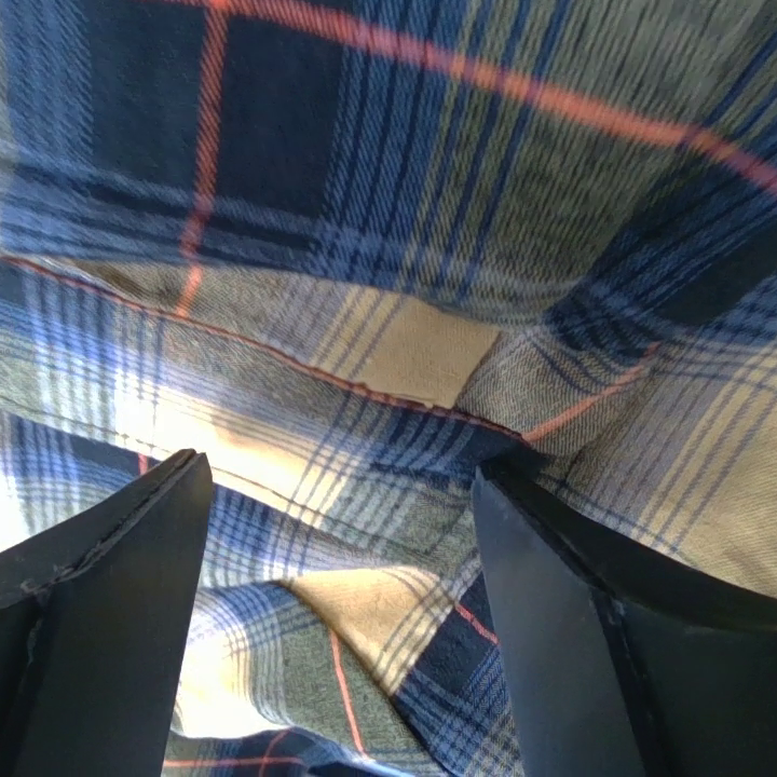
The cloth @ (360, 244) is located 0.054 m from the end effector's fingertips.
